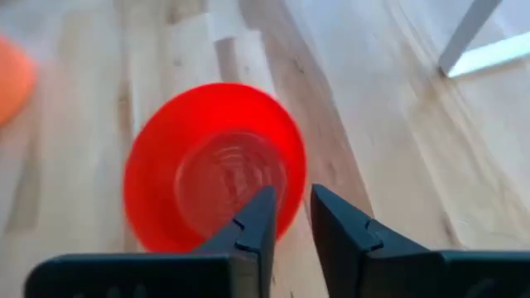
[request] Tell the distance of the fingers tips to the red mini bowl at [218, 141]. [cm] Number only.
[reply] 11.4
